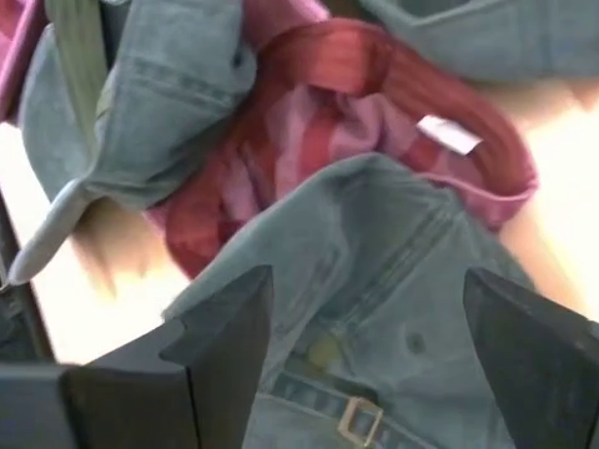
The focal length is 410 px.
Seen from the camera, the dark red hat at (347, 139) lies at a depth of 211 mm.
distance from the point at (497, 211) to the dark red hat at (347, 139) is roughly 82 mm
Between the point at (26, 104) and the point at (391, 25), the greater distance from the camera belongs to the point at (26, 104).
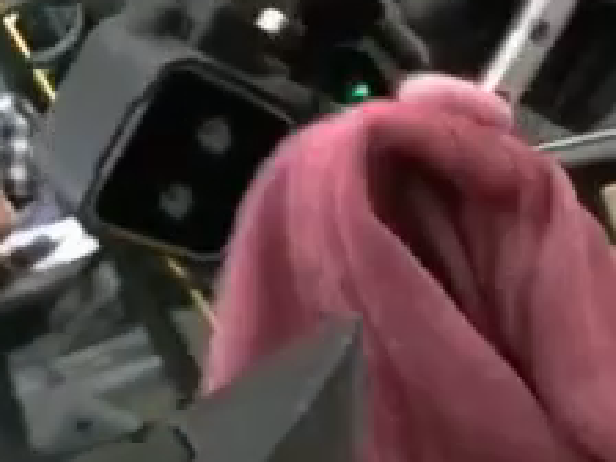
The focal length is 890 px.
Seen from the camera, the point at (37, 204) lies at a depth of 3008 mm.
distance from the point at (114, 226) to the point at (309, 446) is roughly 160 mm
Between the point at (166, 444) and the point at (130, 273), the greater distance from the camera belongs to the point at (130, 273).
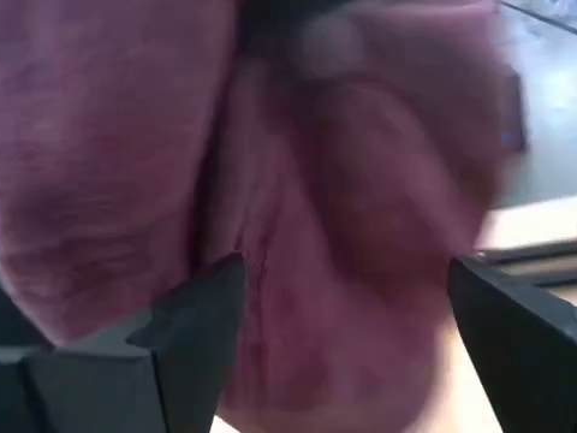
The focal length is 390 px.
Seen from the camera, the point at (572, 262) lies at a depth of 510 mm.
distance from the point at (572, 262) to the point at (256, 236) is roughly 564 mm
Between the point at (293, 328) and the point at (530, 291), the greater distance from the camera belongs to the point at (293, 328).
